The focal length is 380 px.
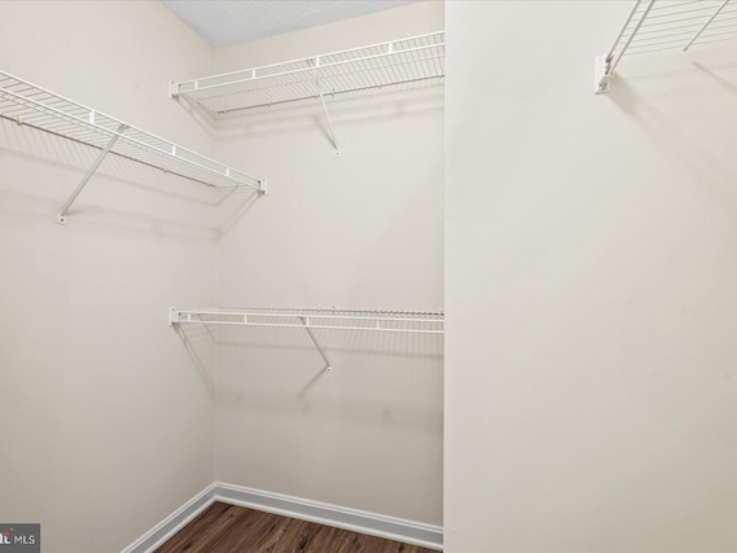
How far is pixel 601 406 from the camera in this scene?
1.04 m

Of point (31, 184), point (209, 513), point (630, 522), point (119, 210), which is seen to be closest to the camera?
point (630, 522)

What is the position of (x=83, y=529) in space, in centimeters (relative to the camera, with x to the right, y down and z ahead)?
(-105, 93, 141)

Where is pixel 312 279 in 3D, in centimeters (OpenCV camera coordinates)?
(-28, 1, 191)

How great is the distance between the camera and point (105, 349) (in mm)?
1485

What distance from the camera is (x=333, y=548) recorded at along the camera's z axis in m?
1.71

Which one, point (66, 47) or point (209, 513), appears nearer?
point (66, 47)

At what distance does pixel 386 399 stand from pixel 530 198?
1.14m

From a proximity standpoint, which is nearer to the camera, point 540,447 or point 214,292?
point 540,447

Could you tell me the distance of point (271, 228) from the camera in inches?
77.7

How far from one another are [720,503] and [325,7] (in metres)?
2.22

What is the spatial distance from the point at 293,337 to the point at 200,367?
51 cm

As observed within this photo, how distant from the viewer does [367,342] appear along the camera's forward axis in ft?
6.02

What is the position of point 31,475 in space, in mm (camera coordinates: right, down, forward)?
(-1102, 653, 1248)

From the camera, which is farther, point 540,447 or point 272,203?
point 272,203

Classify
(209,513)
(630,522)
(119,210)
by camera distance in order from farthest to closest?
(209,513), (119,210), (630,522)

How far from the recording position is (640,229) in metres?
1.01

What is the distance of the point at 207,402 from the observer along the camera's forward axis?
2.03m

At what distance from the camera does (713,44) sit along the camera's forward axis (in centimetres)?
97

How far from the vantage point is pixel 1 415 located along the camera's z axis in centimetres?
117

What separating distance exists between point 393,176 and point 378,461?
4.40ft

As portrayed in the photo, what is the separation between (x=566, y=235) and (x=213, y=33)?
1.93 m

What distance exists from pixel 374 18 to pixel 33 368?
1.96 metres
